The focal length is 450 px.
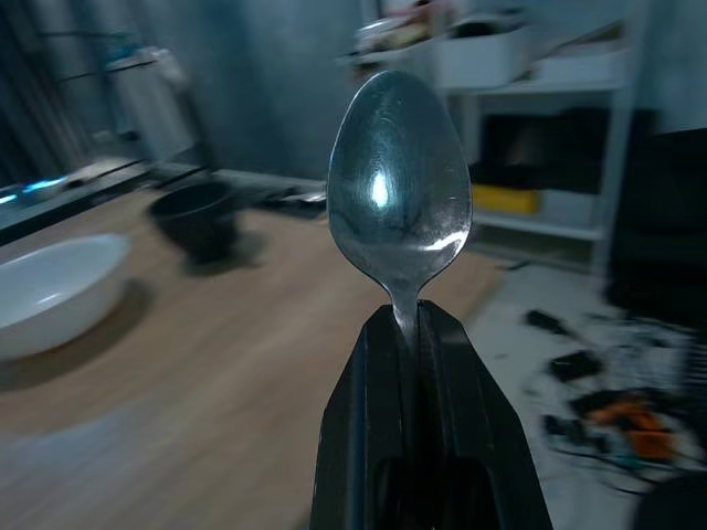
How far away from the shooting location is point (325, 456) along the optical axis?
0.068 m

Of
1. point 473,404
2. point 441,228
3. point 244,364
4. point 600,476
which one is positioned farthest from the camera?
point 600,476

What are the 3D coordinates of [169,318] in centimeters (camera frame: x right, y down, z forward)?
(-17.4, 5.5, 42.0)

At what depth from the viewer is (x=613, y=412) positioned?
956 millimetres

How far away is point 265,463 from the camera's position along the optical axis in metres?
0.271

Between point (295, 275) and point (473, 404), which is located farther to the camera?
point (295, 275)

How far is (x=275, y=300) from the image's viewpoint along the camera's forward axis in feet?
1.389

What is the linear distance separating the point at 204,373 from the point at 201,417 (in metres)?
0.045

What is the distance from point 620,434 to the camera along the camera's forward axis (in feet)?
2.970

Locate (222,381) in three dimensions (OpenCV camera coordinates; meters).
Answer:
(-0.100, 0.092, 0.340)

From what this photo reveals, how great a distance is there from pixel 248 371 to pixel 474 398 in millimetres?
299

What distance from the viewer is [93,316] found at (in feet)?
1.395

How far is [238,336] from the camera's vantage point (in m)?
0.384

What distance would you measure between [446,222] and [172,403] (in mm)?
283

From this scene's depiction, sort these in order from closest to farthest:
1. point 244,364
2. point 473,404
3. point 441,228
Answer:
point 473,404
point 441,228
point 244,364

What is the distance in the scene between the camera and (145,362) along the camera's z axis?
371 mm

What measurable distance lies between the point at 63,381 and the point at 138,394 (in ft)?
0.254

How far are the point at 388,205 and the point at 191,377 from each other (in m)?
0.285

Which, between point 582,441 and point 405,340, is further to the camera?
point 582,441

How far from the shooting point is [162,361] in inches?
14.55

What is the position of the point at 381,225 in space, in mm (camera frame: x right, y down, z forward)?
(7, -9, 123)
